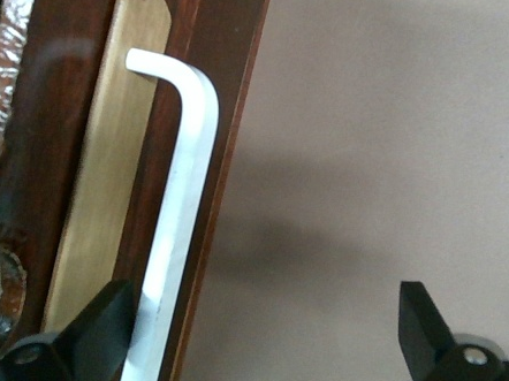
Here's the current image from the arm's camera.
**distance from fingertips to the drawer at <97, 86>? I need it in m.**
0.097 metres

